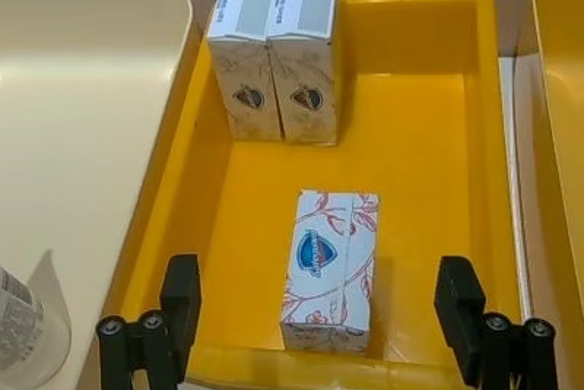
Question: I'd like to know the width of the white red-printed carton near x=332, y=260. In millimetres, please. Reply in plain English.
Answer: Edge to edge, the white red-printed carton near x=332, y=260 spans 34 millimetres.

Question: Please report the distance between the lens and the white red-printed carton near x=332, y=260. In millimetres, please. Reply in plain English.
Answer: The depth of the white red-printed carton near x=332, y=260 is 233 millimetres.

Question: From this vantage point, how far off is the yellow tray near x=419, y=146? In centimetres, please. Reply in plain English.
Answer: Seen from the camera, the yellow tray near x=419, y=146 lies at a depth of 38 centimetres.

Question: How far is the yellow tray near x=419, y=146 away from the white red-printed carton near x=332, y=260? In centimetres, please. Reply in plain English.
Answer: The straight-line distance between the yellow tray near x=419, y=146 and the white red-printed carton near x=332, y=260 is 17 centimetres.

